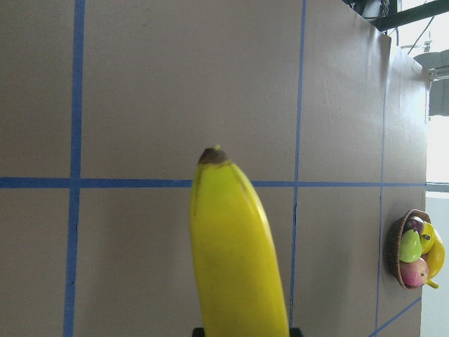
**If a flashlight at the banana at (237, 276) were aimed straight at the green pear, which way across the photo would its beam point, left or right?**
right

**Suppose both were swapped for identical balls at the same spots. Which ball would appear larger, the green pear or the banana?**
the banana

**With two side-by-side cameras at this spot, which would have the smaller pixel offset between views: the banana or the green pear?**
the green pear

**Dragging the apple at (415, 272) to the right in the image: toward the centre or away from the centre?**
away from the centre

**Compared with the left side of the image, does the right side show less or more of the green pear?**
more

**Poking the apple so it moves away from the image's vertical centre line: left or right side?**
left

